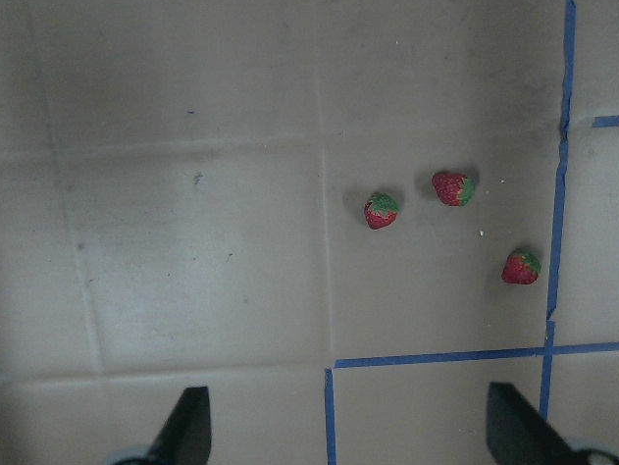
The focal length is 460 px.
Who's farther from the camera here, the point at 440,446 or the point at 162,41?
Of the point at 440,446 and the point at 162,41, the one sitting further away is the point at 440,446.

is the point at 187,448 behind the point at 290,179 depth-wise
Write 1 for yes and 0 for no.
0

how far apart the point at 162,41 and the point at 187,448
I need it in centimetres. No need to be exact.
A string stretched from the point at 162,41 to the point at 187,448 would measure 38 centimeters.

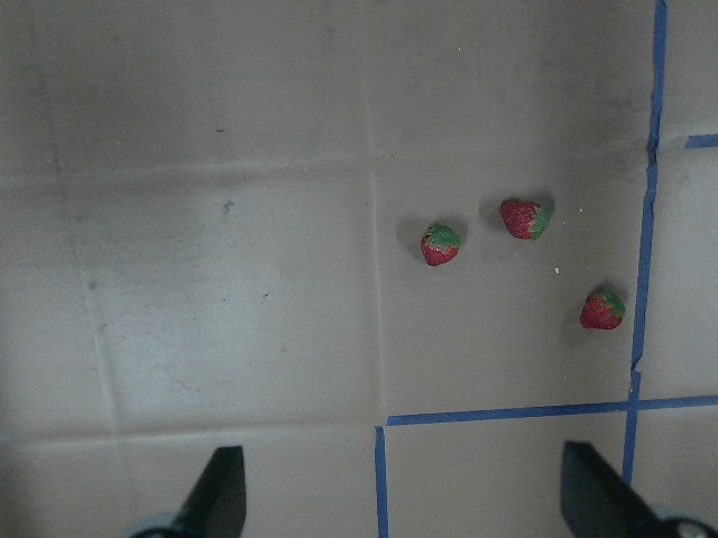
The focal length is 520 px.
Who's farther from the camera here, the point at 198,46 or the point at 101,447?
Of the point at 198,46 and the point at 101,447, the one sitting further away is the point at 101,447.

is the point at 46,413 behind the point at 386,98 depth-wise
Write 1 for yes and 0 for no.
1

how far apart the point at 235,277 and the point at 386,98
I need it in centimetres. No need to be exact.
A string stretched from the point at 235,277 to the point at 386,98 would measure 20 centimeters.

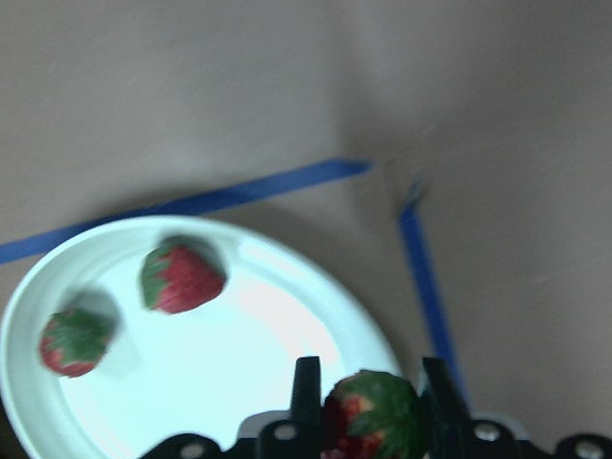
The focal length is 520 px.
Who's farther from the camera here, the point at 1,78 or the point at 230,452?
Of the point at 1,78 and the point at 230,452, the one sitting further away is the point at 1,78.

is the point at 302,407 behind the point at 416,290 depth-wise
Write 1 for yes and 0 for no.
0

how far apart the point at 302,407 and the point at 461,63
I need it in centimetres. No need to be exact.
A string stretched from the point at 302,407 to the point at 461,63 would measure 15 centimeters.

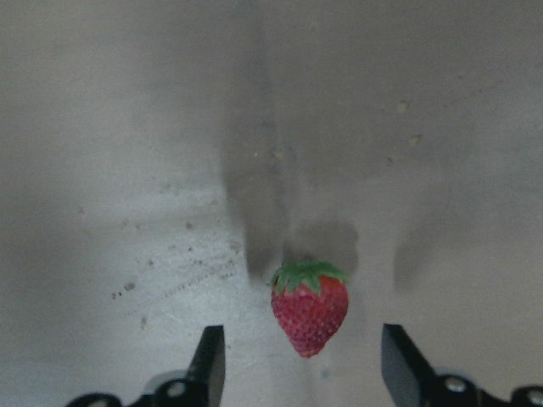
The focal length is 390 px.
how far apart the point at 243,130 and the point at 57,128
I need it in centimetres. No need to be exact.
A string stretched from the point at 243,130 to the point at 57,128 would measure 8 centimeters.

